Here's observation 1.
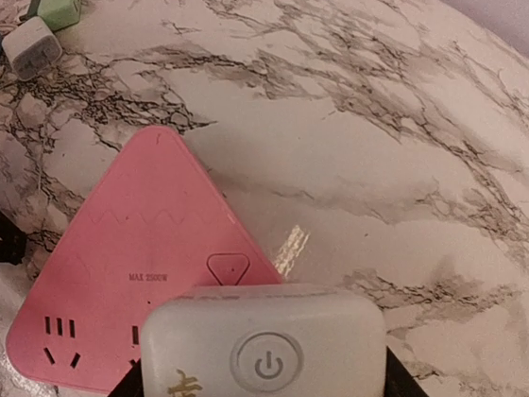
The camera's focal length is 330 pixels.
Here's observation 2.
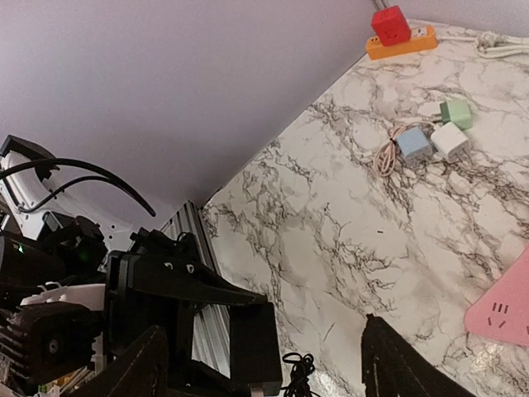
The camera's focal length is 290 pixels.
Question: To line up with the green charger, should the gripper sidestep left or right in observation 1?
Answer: left

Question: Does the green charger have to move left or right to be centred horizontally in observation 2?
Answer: left

